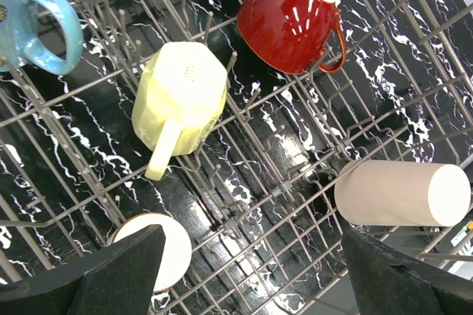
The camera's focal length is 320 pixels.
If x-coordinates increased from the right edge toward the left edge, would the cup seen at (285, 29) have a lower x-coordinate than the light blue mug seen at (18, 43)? yes
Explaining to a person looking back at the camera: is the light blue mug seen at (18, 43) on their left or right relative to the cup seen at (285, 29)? right
